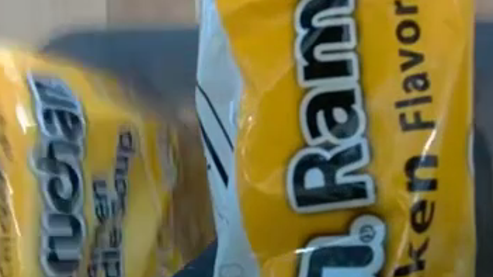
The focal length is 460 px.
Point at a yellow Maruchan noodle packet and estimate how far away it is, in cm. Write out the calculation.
Position in the image: (333, 100)
Edges: (211, 163), (467, 162)
Span in pixels = sqrt((467 - 211)^2 + (163 - 162)^2) = 256 px
Real span ≈ 3.8 cm
Depth = focal length * real span / span in pixels = 460 * 3.8 / 256 = 6.8 cm
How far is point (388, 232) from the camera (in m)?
0.06
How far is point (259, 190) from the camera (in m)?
0.07
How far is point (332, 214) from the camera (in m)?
0.06
